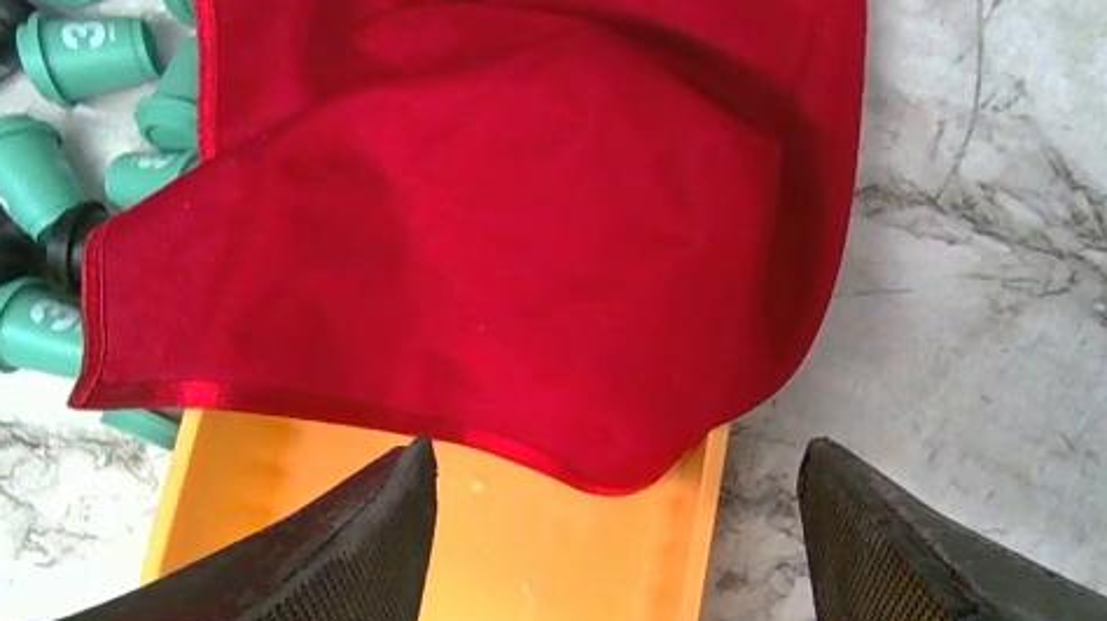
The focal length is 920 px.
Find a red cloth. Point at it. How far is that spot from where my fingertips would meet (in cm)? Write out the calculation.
Where the fingertips would meet: pixel (596, 471), depth ≈ 14.9 cm
Red cloth: pixel (514, 204), depth ≈ 29.4 cm
Forward = object depth - fingertip depth = 29.4 - 14.9 = 14.5 cm
Right of the fingertips ≈ -3.2 cm
Down from the fingertips ≈ -6.8 cm
Straight-line distance = sqrt(forward^2 + right^2 + down^2) = sqrt(14.5^2 + (-3.2)^2 + (-6.8)^2) = 16.3 cm
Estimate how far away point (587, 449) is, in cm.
30.5
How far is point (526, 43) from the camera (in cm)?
30.5
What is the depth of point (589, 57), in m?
0.293
